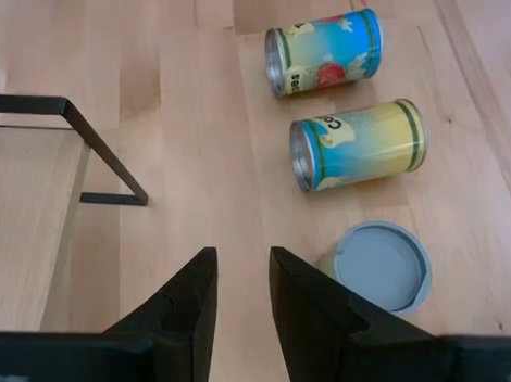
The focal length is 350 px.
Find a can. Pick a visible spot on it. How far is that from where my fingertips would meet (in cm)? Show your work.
Where the fingertips would meet: pixel (241, 260), depth ≈ 11.0 cm
Can: pixel (322, 52), depth ≈ 33.2 cm
Ahead = object depth − fingertip depth = 33.2 − 11.0 = 22.2 cm
Right of the fingertips ≈ 9.8 cm
Down from the fingertips ≈ -15.8 cm
Distance = √(ahead² + right² + down²) = √(22.2² + 9.8² + (-15.8)²) = 29.0 cm
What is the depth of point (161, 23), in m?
0.439
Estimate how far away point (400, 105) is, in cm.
30.3
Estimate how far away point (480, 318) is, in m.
0.297
